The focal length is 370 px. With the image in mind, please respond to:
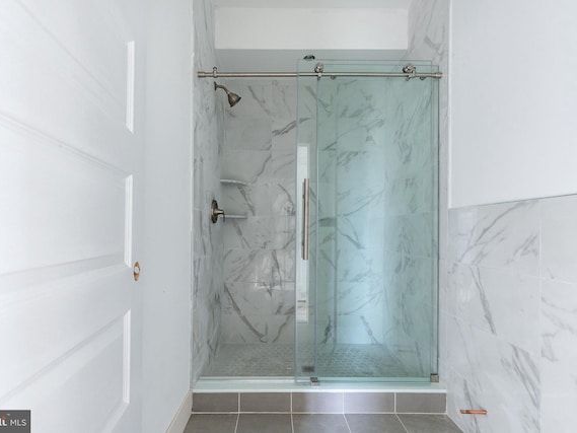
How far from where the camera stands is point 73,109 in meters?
0.74

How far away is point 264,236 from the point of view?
123 inches

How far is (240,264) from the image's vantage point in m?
3.10

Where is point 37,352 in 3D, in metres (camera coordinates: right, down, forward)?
(-0.42, 0.23, 0.62)

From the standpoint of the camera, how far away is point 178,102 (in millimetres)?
1724

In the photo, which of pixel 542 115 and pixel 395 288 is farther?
pixel 395 288

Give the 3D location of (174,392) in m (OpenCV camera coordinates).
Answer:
(-0.50, 0.78, 1.65)

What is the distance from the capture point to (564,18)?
3.78ft

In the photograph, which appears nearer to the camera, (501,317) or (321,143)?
(501,317)

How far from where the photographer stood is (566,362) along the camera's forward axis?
3.74 feet

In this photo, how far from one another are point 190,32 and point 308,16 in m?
1.03

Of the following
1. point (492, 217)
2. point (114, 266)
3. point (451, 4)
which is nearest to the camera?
point (114, 266)

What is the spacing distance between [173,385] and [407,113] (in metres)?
1.82

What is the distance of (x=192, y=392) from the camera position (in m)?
1.92

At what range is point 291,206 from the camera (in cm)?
312

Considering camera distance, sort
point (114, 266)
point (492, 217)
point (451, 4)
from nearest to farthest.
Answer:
point (114, 266) → point (492, 217) → point (451, 4)

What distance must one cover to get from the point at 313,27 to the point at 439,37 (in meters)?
0.91

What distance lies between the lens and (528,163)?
4.32 feet

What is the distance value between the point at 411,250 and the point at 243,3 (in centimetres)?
194

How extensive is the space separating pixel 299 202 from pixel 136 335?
122 centimetres

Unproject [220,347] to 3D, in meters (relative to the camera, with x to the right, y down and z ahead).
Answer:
(-0.52, 1.00, 2.84)

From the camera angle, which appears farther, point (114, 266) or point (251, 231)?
point (251, 231)

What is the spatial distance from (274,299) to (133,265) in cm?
212
